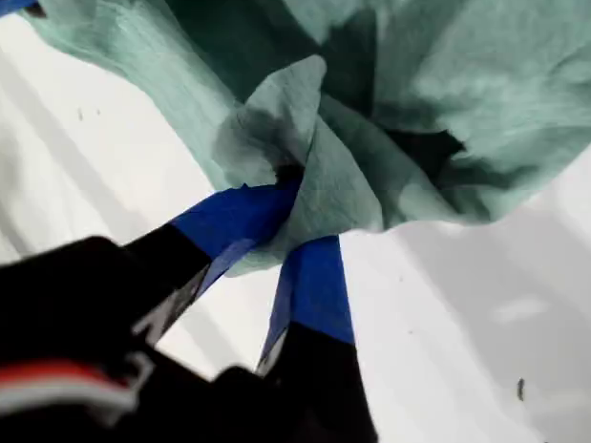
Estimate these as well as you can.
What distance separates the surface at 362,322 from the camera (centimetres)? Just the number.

24.4

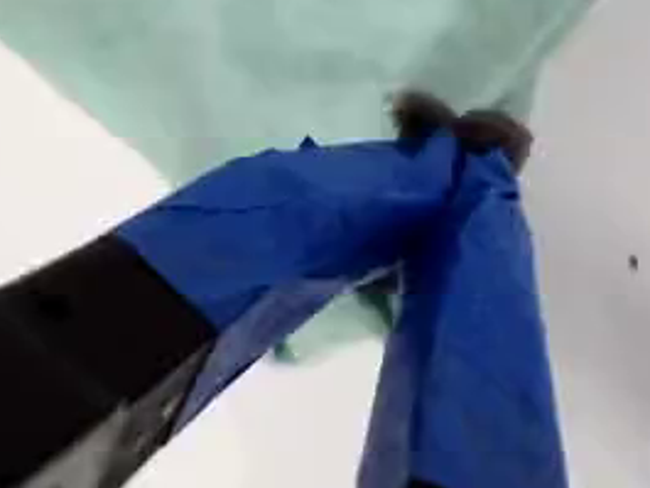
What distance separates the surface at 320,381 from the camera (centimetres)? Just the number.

32.8

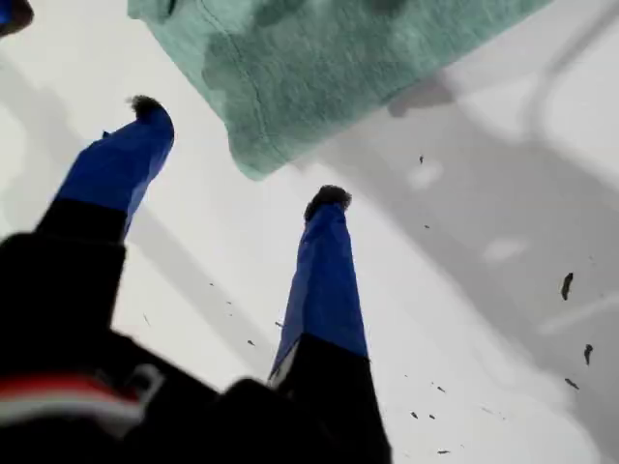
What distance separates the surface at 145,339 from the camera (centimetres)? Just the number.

32.9

